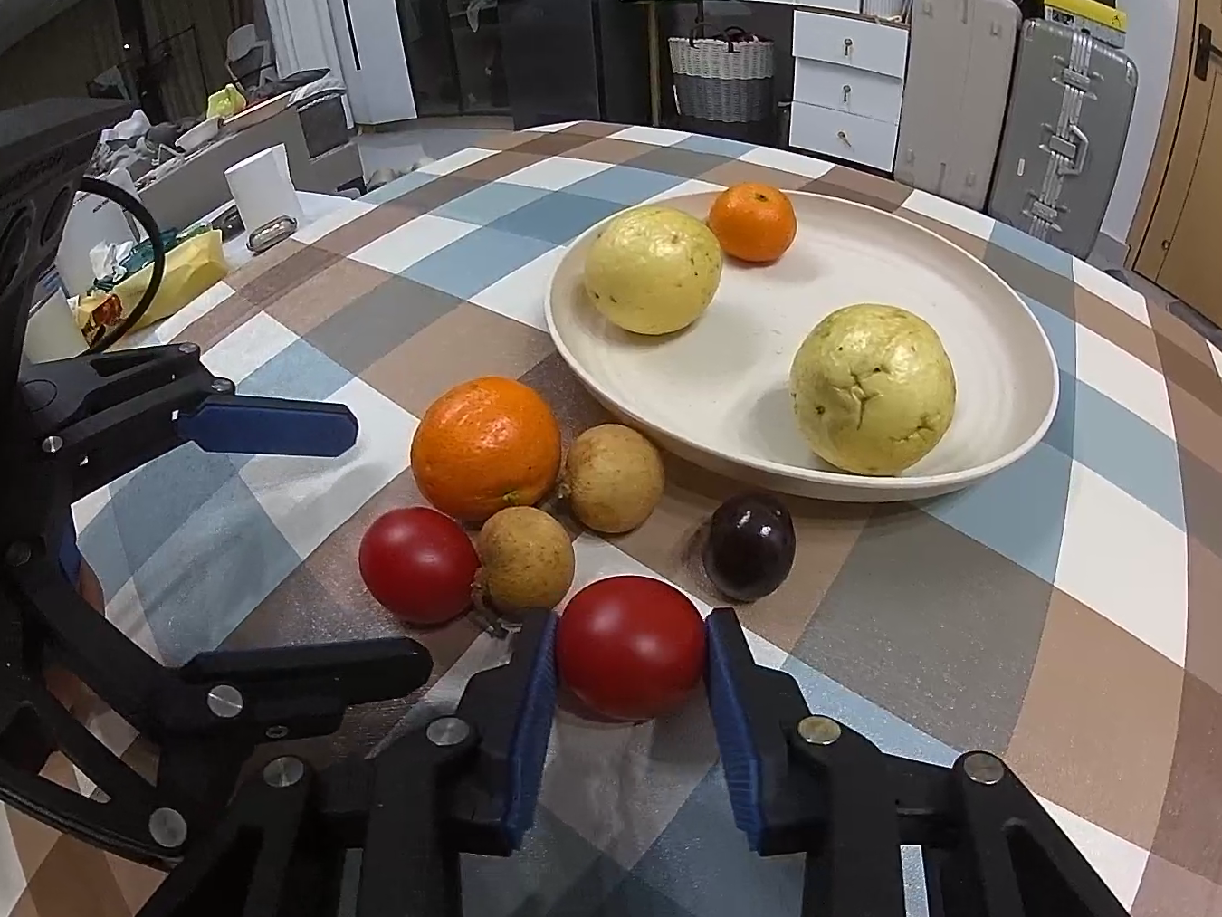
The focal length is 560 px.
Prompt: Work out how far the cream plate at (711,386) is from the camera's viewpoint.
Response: 18.8 centimeters

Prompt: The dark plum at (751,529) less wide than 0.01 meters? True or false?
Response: False

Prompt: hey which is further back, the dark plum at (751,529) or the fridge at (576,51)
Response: The fridge

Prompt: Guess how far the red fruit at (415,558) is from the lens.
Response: 12.2 centimeters

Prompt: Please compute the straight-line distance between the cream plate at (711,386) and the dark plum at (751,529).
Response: 7.4 centimeters

